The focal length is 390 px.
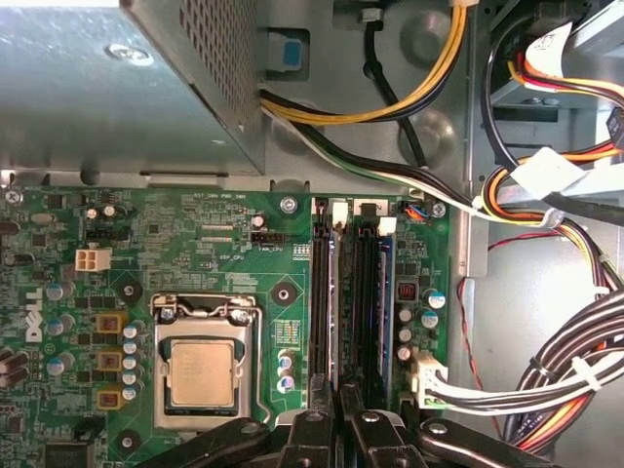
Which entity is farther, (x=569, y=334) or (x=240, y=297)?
(x=240, y=297)

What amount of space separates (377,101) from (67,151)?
0.142m

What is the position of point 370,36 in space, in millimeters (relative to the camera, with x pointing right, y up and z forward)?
(30, 103, 195)

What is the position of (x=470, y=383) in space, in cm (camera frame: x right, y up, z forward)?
(8.3, -7.5, 20.1)

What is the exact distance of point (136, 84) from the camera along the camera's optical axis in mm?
71

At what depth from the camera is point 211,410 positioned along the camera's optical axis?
18.4 cm

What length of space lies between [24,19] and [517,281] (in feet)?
0.724

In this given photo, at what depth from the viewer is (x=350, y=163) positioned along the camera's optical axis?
18.1 centimetres

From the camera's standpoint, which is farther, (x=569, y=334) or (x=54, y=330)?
(x=54, y=330)

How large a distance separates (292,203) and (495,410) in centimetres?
12.1

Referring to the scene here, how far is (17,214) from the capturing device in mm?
185

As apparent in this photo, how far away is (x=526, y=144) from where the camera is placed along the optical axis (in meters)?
0.193

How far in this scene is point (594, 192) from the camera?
113 millimetres

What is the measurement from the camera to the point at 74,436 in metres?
0.185

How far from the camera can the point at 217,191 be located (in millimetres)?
187

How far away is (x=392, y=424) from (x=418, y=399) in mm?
71

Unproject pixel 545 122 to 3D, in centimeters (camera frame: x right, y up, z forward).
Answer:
(11.9, 5.9, 19.4)

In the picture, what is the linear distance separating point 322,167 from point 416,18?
91 mm

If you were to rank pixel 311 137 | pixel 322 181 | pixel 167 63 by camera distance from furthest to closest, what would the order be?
pixel 322 181, pixel 311 137, pixel 167 63

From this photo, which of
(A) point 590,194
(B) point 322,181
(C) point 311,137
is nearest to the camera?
(A) point 590,194

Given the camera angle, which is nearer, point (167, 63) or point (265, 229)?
point (167, 63)

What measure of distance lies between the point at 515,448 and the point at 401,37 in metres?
0.187

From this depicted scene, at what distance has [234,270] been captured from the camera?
0.616 ft
